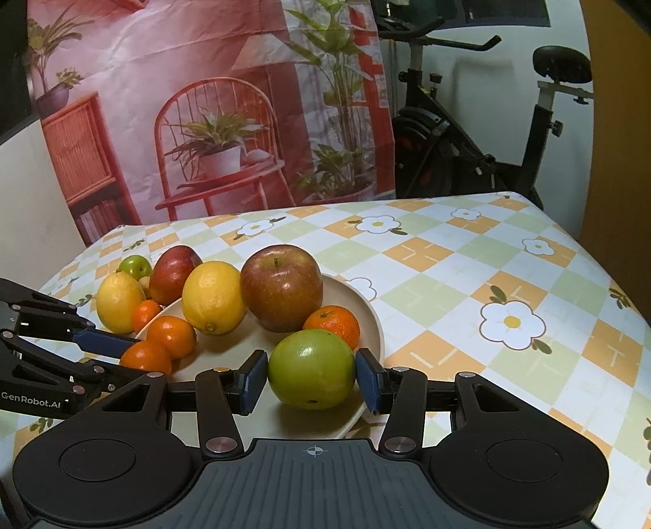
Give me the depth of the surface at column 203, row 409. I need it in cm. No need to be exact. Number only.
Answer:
7
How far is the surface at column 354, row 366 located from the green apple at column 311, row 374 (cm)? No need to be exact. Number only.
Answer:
2
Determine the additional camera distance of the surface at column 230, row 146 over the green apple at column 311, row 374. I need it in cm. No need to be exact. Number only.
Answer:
75
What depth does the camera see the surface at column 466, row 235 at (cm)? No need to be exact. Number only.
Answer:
31
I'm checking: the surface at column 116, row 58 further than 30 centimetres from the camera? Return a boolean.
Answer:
True
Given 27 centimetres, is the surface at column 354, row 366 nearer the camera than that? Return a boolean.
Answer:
True
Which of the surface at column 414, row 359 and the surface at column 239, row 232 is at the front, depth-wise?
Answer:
surface at column 414, row 359
